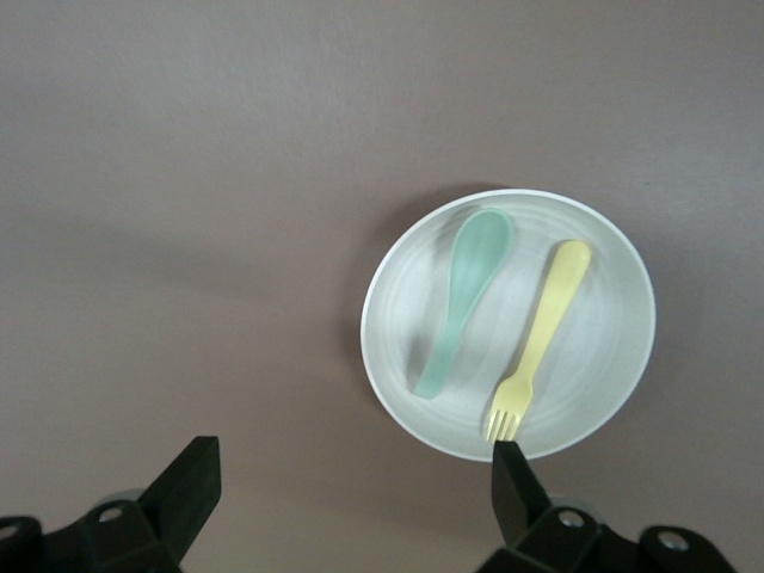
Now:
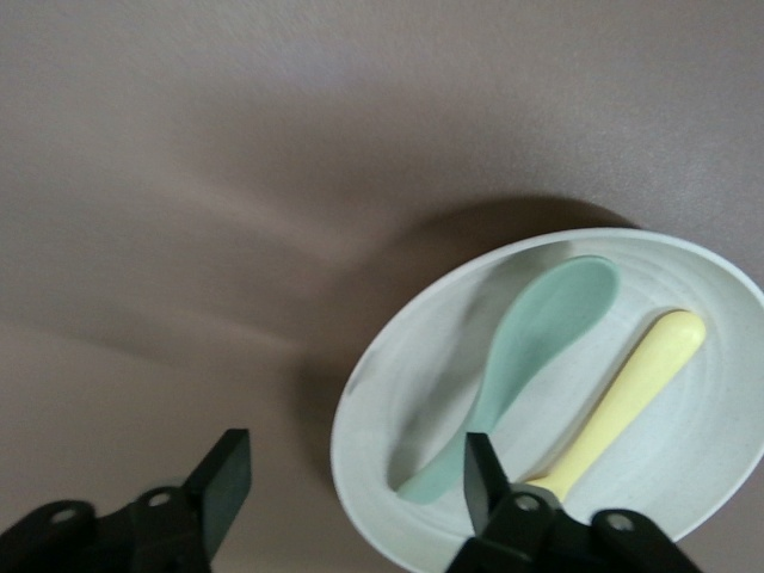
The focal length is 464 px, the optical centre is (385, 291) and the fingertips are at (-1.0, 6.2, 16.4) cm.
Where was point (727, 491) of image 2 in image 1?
[640, 363]
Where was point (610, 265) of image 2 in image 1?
[501, 213]
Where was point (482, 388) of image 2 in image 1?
[451, 308]
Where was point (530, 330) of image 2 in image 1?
[469, 264]
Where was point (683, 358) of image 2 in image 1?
[580, 272]
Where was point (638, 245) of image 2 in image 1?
[521, 199]
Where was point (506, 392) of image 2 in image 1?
[466, 307]
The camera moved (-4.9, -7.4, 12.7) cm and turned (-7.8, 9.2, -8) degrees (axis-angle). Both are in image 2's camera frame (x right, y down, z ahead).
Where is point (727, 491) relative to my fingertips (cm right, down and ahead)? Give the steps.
Match in image 1: (640, 363)
Lens distortion: small
Corrected for the turn = (640, 363) rotated by (7.8, -9.2, 8) degrees = (540, 324)
Parallax in x = 540 - 727 = -187 px
Pixels from centre = 540 - 385 = 155 px
Depth = (focal length × move right - pixels from centre × move ahead) / parallax = (464 × (-4.9) - 155 × 12.7) / (-187) = (-2273.6 - 1968.5) / (-187) = -4242.1 / (-187) = 22.7 cm
Right of the camera ≈ 16.9 cm
Down from the camera ≈ 9.9 cm
Offset = (right, down, depth) - fingertips = (16.9, 9.9, 22.7) - (-1.0, 6.2, 16.4) = (17.9, 3.7, 6.3) cm
Is that point where the fingertips would close? no
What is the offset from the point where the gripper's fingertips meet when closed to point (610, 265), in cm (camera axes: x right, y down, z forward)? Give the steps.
Match in image 1: (501, 213)
Lens distortion: small
Corrected for the turn = (501, 213) rotated by (7.8, -9.2, 8) degrees = (441, 161)
Parallax in x = 441 - 610 = -169 px
Pixels from centre = 441 - 385 = 56 px
Depth = (focal length × move right - pixels from centre × move ahead) / parallax = (464 × (-4.9) - 56 × 12.7) / (-169) = (-2273.6 - 711.2) / (-169) = -2984.8 / (-169) = 17.7 cm
Right of the camera = (x - centre x) × depth / focal length = (610 - 385) × 17.7 / 464 = 8.6 cm
Down from the camera = (y - centre y) × depth / focal length = (265 - 291) × 17.7 / 464 = -1.0 cm
Offset = (right, down, depth) - fingertips = (8.6, -1.0, 17.7) - (-1.0, 6.2, 16.4) = (9.6, -7.2, 1.3) cm
Is that point where the fingertips would close? no
